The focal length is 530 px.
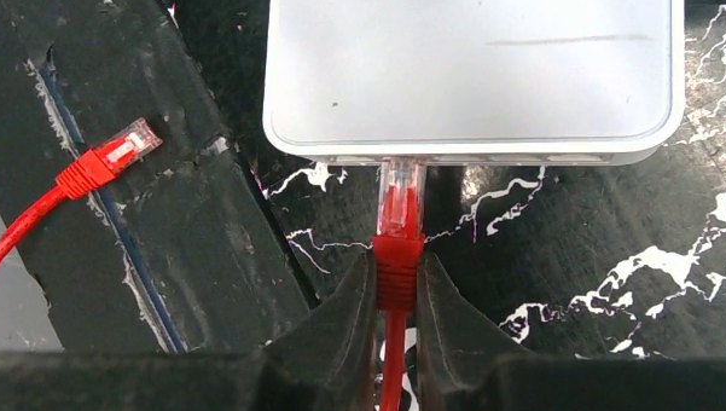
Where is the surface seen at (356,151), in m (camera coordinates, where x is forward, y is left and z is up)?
(0.131, 0.001, 0.013)

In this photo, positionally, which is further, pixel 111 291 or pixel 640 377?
pixel 111 291

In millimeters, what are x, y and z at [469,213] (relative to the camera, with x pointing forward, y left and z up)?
(162, -33, -2)

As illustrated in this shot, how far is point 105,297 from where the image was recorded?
22.4 cm

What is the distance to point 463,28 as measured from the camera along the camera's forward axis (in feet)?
0.396

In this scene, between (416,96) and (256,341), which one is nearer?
(416,96)

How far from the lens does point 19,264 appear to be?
9.46 inches

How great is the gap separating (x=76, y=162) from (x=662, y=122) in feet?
0.654

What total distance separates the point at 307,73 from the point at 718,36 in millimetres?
108

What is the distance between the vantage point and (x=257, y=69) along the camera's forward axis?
0.182 meters

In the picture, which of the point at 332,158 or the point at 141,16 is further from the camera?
the point at 141,16

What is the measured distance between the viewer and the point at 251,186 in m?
0.194

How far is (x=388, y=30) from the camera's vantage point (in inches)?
5.03

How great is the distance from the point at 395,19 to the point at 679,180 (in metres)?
0.089

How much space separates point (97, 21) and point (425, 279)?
0.171 m

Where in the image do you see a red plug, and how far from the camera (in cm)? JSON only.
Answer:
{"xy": [399, 218], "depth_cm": 13.6}

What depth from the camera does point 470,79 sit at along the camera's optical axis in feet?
0.394

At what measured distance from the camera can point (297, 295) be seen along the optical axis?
193 millimetres
